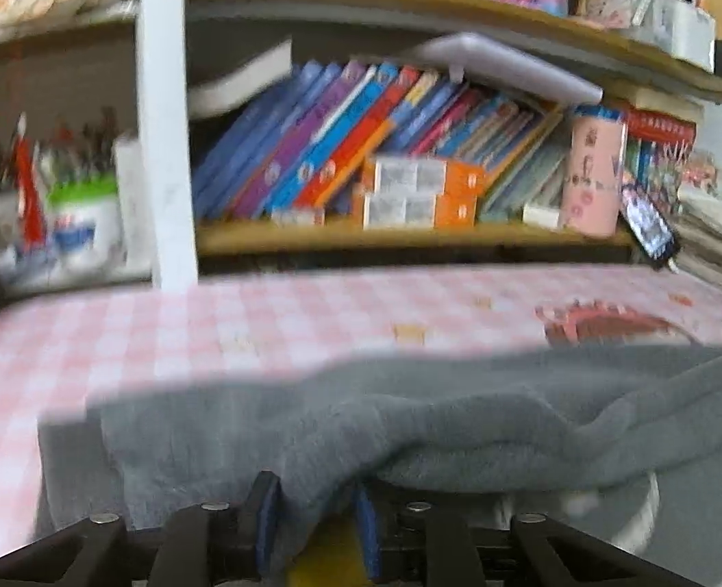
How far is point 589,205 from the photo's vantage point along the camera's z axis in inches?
25.20

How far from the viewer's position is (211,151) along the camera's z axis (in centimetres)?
55.6

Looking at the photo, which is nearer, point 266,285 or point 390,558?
point 390,558

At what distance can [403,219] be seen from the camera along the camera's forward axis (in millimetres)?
591

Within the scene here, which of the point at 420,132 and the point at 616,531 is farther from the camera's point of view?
the point at 420,132

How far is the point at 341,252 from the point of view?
608 mm

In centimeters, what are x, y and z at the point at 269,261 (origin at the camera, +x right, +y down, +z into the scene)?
(-10.5, -3.7, 58.4)

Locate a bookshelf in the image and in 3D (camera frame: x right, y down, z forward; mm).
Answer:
[407,235], at (55, -67, 590)

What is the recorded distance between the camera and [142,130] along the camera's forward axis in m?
0.481

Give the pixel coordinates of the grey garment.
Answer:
(455, 429)

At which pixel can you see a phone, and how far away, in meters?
(651, 222), 0.693 meters

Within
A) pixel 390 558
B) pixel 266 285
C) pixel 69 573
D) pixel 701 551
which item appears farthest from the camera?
pixel 266 285

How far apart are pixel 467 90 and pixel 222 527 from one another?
632 millimetres

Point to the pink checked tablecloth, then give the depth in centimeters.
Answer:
(181,331), 41.0 centimeters

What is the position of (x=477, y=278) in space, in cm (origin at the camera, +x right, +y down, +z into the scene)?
(13.2, -1.9, 57.0)

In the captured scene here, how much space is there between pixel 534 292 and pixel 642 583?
0.505 m

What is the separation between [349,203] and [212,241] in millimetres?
176

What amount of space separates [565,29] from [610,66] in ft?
0.712

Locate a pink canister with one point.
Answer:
(596, 174)

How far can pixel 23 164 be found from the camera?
0.432m

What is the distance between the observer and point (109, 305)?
451 mm

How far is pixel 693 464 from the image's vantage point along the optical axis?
0.253 metres
